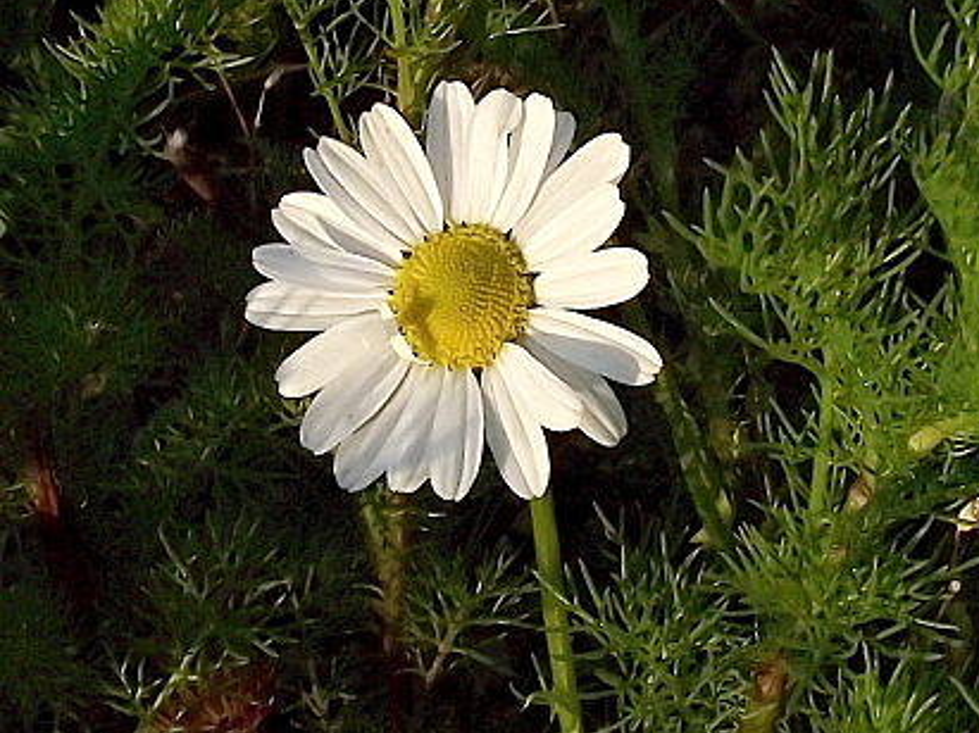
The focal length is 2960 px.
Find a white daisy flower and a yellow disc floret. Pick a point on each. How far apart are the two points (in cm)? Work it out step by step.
White daisy flower: pixel (456, 293), depth ≈ 28.5 cm
Yellow disc floret: pixel (463, 296), depth ≈ 28.5 cm
Offset across the image ≈ 0.1 cm
Depth offset = 28.5 - 28.5 = 0.0 cm
Straight-line distance = sqrt(offset across the image^2 + depth offset^2) = sqrt(0.1^2 + 0.0^2) = 0.1 cm
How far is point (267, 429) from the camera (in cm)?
31.1
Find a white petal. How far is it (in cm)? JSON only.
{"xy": [322, 270], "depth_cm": 28.6}
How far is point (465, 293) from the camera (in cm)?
28.5
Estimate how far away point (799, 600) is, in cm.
28.2
